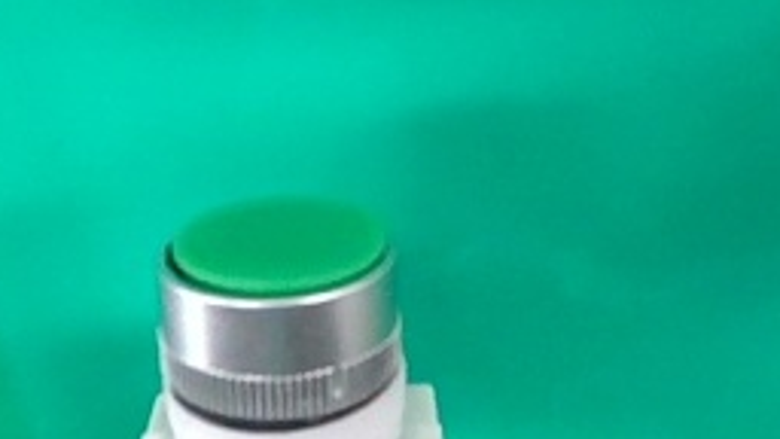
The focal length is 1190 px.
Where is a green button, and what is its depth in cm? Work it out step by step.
Pixel: (263, 248)
Edges: (172, 248), (385, 248)
Apparent size = 385 - 172 = 213 px
Real size ≈ 2.5 cm
Depth = focal length · real size / apparent size = 1190 · 2.5 / 213 = 14.0 cm
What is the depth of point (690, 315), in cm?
22.1
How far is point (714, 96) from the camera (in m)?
0.206
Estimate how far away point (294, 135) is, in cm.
20.6
